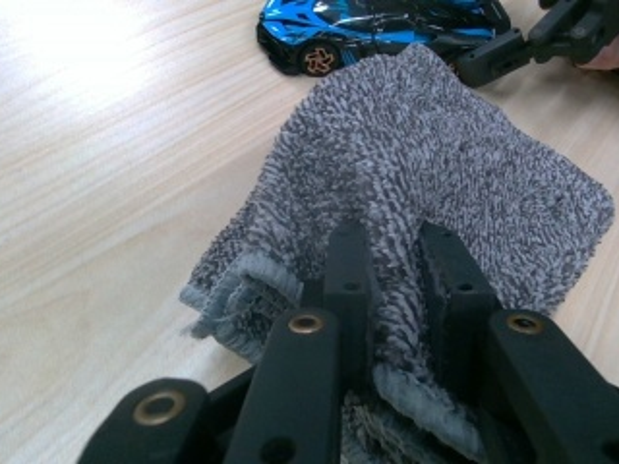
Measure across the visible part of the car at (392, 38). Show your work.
True size ≈ 13.7 cm
Opposite edges: (258, 38), (488, 38)
Apparent size = 488 - 258 = 230 px
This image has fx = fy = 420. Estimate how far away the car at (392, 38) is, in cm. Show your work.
Depth = focal length · true size / apparent size = 420 · 13.7 / 230 = 25.0 cm
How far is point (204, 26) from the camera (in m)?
0.254
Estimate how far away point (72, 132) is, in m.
0.197
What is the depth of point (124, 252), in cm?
17.1
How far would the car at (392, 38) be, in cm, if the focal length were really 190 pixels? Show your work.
Depth = focal length · true size / apparent size = 190 · 13.7 / 230 = 11.3 cm
